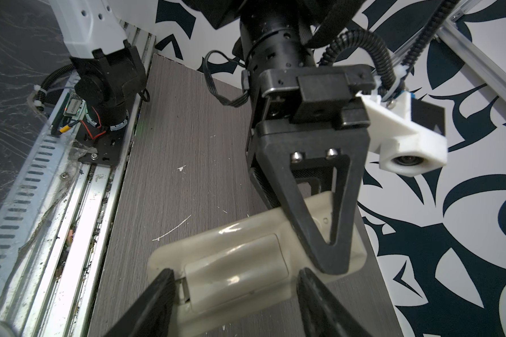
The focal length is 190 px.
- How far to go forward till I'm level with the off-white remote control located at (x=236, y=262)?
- 1.3 cm
